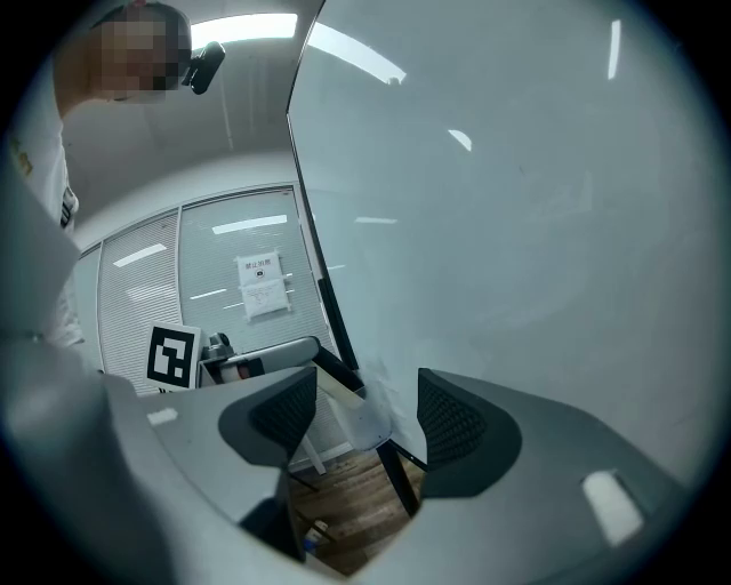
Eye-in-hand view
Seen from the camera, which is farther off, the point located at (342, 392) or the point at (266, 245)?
Measured from the camera, the farther of the point located at (342, 392) and the point at (266, 245) is the point at (266, 245).
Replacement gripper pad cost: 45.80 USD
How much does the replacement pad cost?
45.80 USD
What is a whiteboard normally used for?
Writing and drawing with erasable markers.
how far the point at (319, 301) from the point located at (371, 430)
The point at (319, 301) and the point located at (371, 430) sit about 117.2 centimetres from each other.
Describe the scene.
A fisheye view looks past two dark, textured gripper fingers toward a large, pale, glossy board in an indoor room. A person in a white top is at the upper left, with glass panels, a posted paper notice and a black-and-white square marker behind the gripper. Wood-look flooring shows at the bottom between the fingers.
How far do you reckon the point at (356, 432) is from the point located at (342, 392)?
Taking depth into account, the point at (356, 432) and the point located at (342, 392) are 6.3 centimetres apart.
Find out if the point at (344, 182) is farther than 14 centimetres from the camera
Yes.
